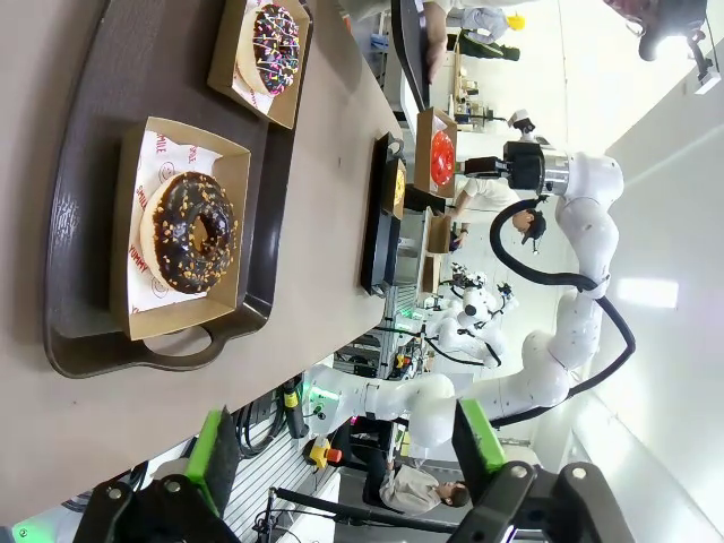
> Of the spot at pixel (696, 303) and the spot at pixel (631, 396), which is a longer way from the camera?
A) the spot at pixel (631, 396)
B) the spot at pixel (696, 303)
A) the spot at pixel (631, 396)
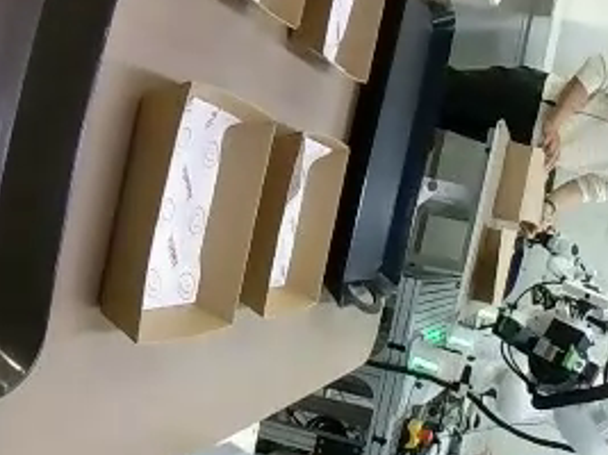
> Of the spot at pixel (119, 265) and the spot at pixel (395, 424), which is a longer way from the camera?
A) the spot at pixel (119, 265)
B) the spot at pixel (395, 424)
B) the spot at pixel (395, 424)
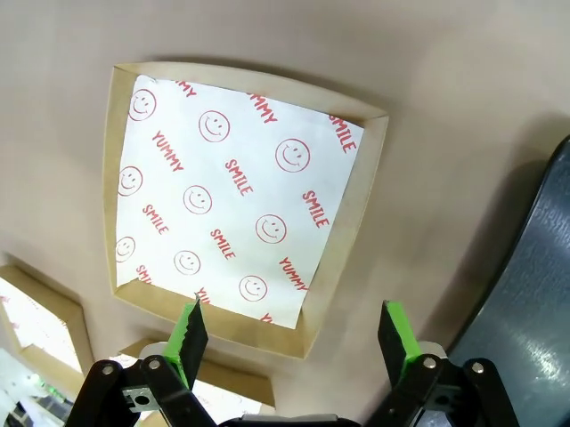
> Of the spot at pixel (107, 249) and the spot at pixel (442, 147), which is a longer way from the camera?
A) the spot at pixel (107, 249)
B) the spot at pixel (442, 147)
A) the spot at pixel (107, 249)
